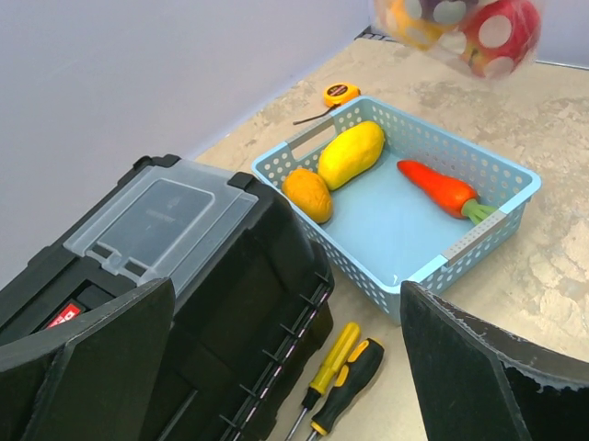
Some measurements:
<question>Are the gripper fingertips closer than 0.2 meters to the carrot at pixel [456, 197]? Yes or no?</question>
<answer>No.</answer>
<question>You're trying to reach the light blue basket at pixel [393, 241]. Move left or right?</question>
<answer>Right.</answer>
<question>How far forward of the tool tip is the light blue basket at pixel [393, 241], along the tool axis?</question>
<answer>235 millimeters.</answer>
